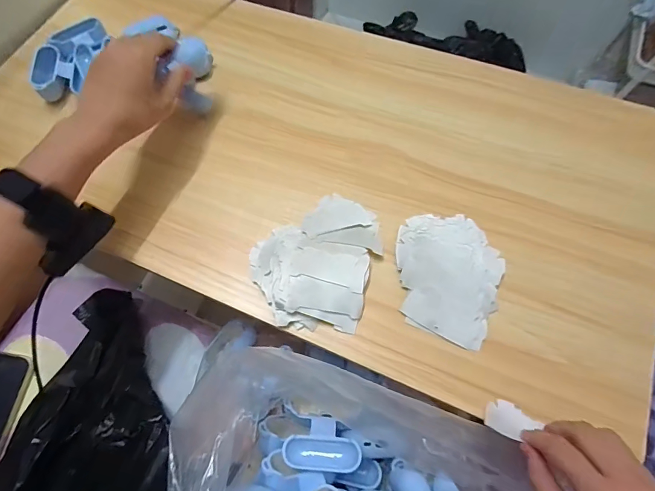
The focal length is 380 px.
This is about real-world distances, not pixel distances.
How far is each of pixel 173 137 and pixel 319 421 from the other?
348 millimetres

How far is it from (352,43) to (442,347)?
0.382 meters

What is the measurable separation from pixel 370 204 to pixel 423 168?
0.264 ft

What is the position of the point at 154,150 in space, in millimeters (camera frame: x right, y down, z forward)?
(-203, -112, 431)

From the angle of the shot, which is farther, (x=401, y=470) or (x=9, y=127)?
(x=9, y=127)

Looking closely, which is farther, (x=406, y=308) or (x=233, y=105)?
(x=233, y=105)

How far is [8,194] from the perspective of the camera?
26.1cm

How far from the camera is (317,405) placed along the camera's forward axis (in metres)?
0.378

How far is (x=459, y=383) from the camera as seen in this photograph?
0.351m

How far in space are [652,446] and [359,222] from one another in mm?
520

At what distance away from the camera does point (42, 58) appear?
1.435 ft

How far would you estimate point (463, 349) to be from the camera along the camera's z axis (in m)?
0.363

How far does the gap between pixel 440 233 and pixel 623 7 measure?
4.352 feet

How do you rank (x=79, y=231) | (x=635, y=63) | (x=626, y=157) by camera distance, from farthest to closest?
(x=635, y=63), (x=626, y=157), (x=79, y=231)

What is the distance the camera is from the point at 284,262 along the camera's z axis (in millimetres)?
362

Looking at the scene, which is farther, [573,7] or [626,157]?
[573,7]

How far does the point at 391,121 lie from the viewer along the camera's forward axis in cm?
46.6

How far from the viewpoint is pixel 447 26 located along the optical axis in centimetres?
141.0

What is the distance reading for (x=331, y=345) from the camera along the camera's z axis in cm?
35.8

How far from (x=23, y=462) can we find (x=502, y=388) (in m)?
0.494

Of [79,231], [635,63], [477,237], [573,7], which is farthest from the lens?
[573,7]

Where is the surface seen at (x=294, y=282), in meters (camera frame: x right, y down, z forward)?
(-0.030, 0.034, 0.348)

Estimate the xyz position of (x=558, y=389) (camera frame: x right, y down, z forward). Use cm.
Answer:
(19.6, 12.3, 34.5)
